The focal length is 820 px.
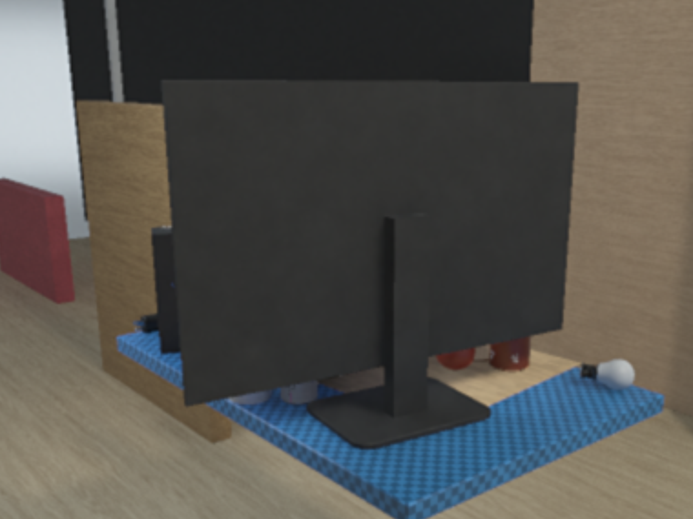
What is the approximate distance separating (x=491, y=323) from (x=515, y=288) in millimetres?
63

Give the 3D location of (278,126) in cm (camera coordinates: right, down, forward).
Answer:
(-7.8, -15.2, 95.7)

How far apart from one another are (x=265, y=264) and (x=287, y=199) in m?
0.082

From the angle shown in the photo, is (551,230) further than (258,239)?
Yes

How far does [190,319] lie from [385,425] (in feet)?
0.972

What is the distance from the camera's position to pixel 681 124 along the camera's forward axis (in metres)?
2.489

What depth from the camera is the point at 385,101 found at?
3.344 ft

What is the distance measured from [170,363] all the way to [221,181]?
0.505 m

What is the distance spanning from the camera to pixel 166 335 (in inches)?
54.53

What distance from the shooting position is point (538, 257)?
1.192 m

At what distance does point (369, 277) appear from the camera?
105.5cm

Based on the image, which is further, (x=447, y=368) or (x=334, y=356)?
(x=447, y=368)

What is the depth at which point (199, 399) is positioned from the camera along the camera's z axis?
3.185ft

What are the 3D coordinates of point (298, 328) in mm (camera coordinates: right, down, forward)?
(-60, 87, 1018)

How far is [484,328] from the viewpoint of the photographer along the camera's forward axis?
1.166 metres

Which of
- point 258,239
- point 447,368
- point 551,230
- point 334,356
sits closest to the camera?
point 258,239

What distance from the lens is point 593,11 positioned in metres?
2.695
